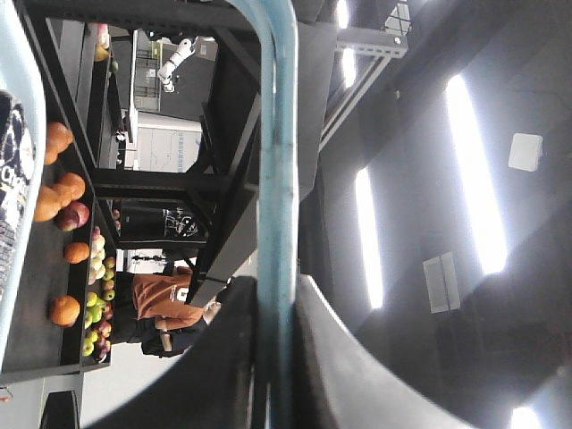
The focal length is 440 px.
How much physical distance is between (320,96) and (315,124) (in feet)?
0.213

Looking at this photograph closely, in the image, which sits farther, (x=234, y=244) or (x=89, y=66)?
(x=89, y=66)

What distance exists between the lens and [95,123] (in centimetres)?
199.3

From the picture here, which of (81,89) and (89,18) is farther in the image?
(81,89)

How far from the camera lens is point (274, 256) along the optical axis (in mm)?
98

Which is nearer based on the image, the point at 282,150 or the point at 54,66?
the point at 282,150

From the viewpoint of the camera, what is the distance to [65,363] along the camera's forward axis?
5.062 feet

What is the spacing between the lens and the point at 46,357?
138.1cm

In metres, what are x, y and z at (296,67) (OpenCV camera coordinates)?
(0.005, -0.033, 0.114)

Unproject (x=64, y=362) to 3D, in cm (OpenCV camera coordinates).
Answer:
(-72.9, 57.9, 154.3)

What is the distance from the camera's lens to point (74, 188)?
1.468 m

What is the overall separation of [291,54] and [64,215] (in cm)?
154.6

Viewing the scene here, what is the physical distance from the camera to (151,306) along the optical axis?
10.622 ft

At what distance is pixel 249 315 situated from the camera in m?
0.095

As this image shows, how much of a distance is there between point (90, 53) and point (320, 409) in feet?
6.748

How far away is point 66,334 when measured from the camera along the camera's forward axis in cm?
158.8

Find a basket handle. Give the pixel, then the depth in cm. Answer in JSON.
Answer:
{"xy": [278, 134], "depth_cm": 10.0}

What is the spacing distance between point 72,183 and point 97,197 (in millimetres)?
450
